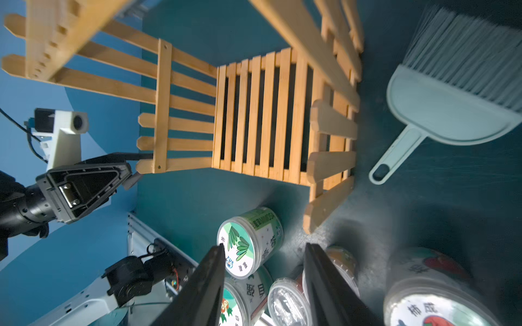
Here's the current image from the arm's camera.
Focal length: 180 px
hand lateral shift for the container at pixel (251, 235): 0.017 meters to the left
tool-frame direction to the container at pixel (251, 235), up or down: down
